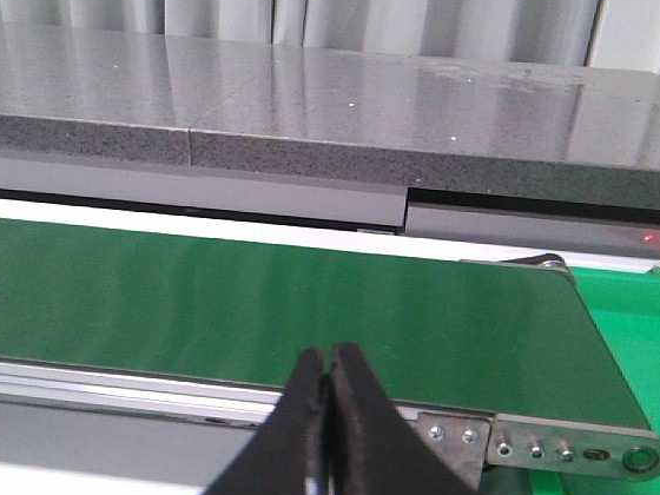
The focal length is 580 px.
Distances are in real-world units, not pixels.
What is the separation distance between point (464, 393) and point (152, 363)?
156 millimetres

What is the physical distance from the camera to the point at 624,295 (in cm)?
48.5

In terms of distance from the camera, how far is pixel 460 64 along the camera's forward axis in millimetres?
1022

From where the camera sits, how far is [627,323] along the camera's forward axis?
47.8 centimetres

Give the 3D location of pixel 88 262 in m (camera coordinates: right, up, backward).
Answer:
(-0.158, -0.010, -0.381)

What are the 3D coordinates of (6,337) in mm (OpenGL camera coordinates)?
(-168, -47, -304)

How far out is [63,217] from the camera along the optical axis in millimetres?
575

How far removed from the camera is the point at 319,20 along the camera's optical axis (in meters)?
1.078

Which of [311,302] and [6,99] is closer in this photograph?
[311,302]

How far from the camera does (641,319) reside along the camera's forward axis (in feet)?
1.582

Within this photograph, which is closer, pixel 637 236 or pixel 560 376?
pixel 560 376

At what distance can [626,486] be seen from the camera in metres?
0.331

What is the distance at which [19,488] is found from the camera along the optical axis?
0.307 m

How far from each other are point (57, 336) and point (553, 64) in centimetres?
104.3

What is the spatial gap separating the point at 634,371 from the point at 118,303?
0.357 m

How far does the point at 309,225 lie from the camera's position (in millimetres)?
617

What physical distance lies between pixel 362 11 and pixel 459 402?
976 millimetres

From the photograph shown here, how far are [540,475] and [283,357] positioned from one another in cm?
13.9

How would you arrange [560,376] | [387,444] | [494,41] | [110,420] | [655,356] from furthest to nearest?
[494,41] → [655,356] → [110,420] → [560,376] → [387,444]

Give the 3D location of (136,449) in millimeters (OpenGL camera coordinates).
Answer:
(-109, -113, -330)

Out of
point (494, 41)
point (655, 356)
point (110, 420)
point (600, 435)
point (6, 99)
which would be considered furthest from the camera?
point (494, 41)

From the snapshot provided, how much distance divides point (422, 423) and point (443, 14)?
3.175 feet
